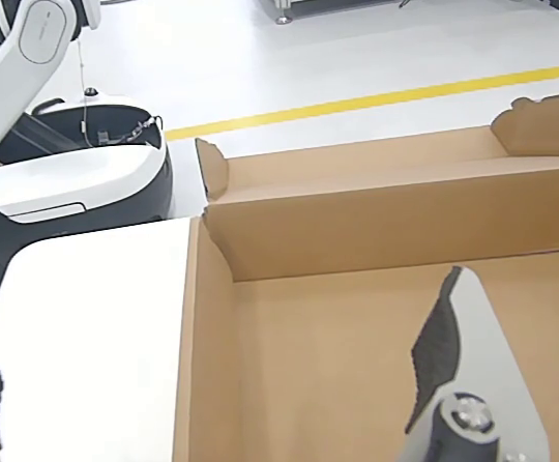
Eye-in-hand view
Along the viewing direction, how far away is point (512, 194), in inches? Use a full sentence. From the viewpoint of this photo, point (512, 194) is 14.9 inches away.
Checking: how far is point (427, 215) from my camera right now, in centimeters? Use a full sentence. In camera coordinates, point (427, 215) has a depth of 38.0 centimeters.
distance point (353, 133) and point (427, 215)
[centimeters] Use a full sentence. The actual distance between point (353, 133) and point (427, 215) is close to 169.1 centimeters.
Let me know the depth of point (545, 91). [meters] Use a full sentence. In this image, the depth of point (545, 91) is roughly 2.180 meters.
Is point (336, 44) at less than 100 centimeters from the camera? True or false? False
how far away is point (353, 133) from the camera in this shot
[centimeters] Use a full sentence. The z-distance from the camera to point (353, 133) is 202.1 centimeters.
